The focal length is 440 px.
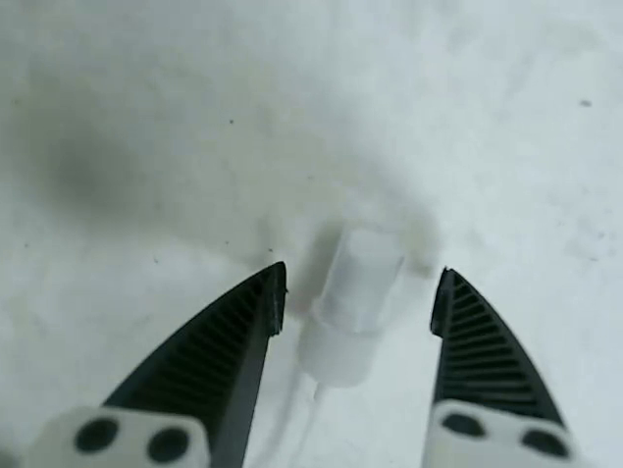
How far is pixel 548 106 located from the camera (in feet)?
0.337

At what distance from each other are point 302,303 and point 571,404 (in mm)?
96

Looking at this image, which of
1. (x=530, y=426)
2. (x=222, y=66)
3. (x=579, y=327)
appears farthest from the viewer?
(x=579, y=327)

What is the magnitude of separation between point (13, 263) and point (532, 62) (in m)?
0.148

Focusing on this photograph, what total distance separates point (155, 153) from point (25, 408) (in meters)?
0.112

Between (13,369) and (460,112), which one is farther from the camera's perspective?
(13,369)

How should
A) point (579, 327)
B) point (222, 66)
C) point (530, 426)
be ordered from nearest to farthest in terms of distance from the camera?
point (530, 426) → point (222, 66) → point (579, 327)

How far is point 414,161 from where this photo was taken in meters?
0.110

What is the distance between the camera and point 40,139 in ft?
0.372

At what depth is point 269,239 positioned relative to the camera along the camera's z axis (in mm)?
123

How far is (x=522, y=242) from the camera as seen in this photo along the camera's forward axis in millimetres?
119

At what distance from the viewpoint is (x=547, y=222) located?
116 mm

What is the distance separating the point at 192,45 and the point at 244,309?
6.3cm

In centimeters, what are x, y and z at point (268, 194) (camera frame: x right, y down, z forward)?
(-1.1, -1.0, 11.7)

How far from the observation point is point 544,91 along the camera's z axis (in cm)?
10.1

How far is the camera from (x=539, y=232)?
0.385 ft

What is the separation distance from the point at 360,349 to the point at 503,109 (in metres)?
0.072

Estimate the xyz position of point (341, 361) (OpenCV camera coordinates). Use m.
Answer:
(0.008, 0.035, 0.122)

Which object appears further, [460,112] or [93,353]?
[93,353]

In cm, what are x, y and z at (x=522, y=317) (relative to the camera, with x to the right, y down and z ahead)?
(6.2, 2.5, 13.0)

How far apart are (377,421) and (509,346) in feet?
0.248

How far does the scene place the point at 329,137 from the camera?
0.109 m
